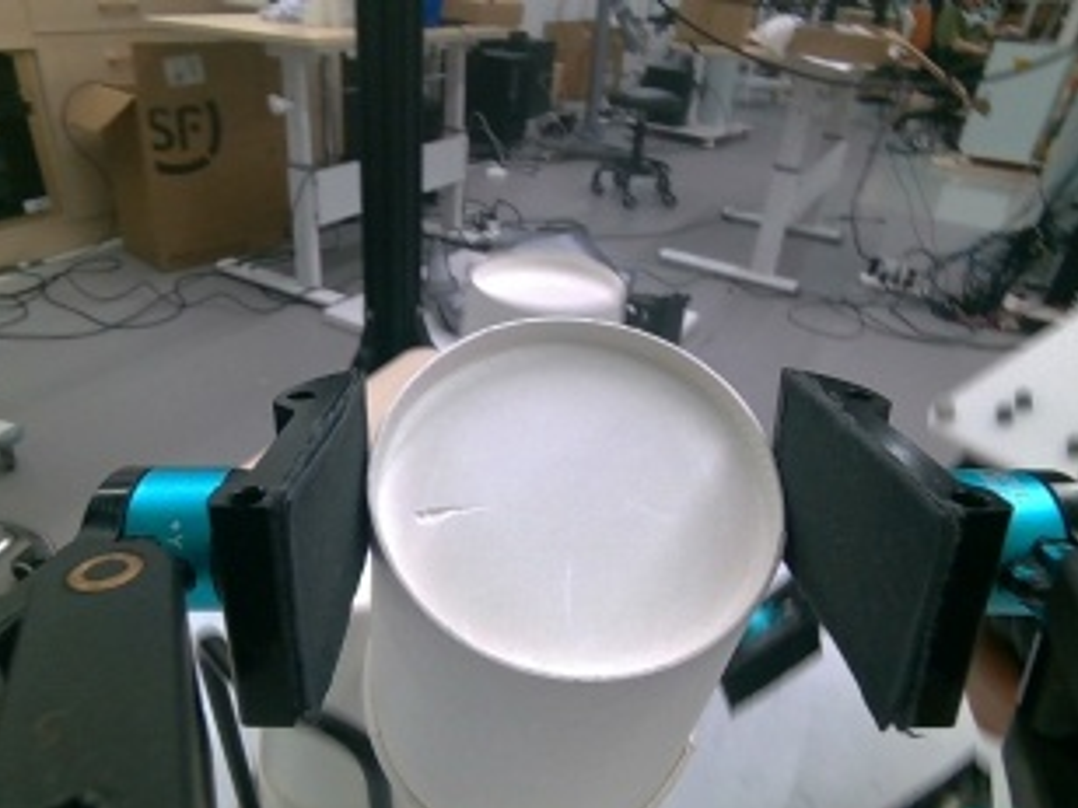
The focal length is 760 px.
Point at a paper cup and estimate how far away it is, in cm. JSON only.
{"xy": [526, 285], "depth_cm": 26.1}
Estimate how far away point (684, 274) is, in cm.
262.4
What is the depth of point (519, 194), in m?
3.28
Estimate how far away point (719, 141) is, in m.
4.29
